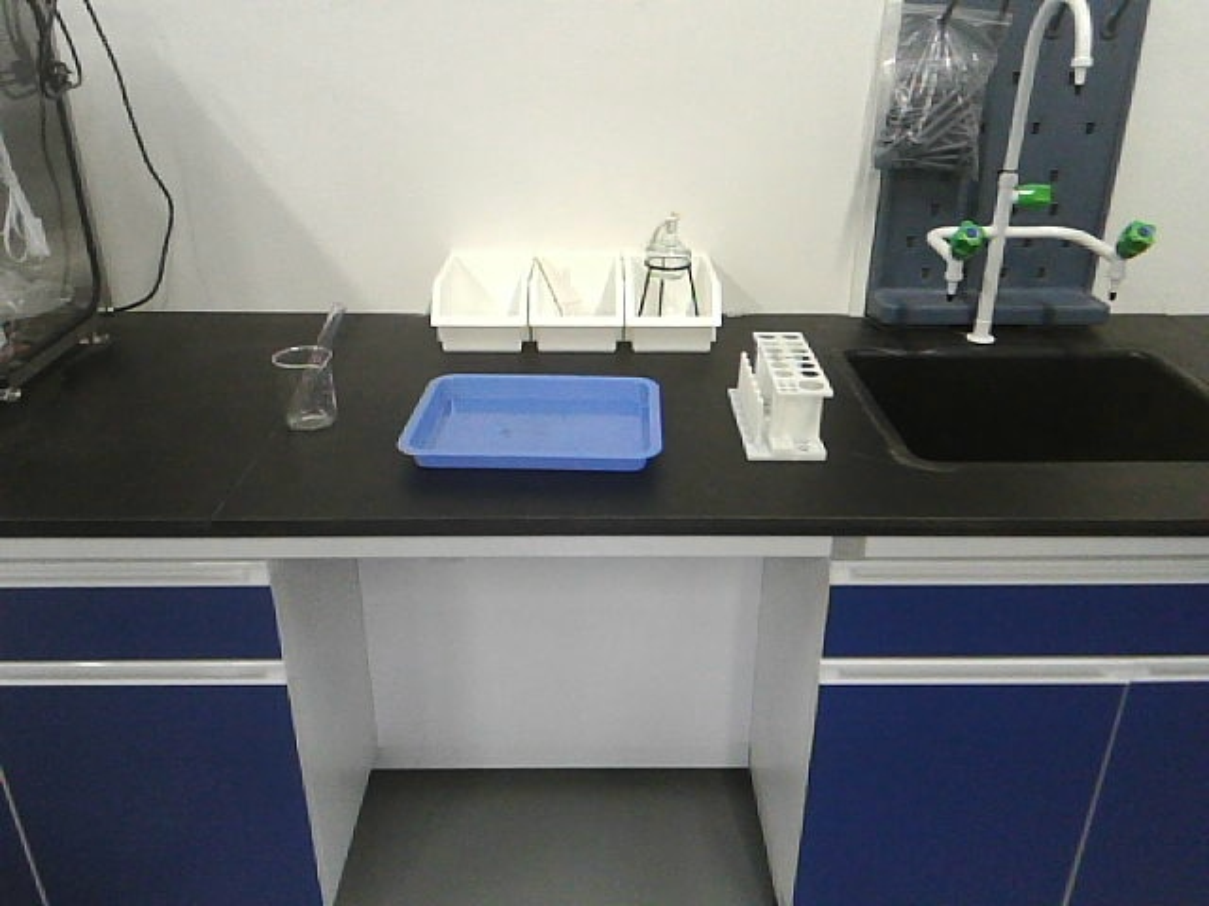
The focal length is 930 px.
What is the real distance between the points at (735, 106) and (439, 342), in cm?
64.0
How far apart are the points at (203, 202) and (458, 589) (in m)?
0.836
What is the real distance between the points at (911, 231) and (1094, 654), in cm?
79.7
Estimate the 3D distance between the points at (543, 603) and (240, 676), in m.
0.508
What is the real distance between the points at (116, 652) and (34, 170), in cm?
92.8
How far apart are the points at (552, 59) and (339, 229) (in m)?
0.484
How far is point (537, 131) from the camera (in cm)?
159.8
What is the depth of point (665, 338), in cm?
152.0
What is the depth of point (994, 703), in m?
1.210
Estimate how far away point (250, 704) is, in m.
1.214
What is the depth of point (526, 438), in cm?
123.7
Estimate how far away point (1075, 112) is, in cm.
154.4
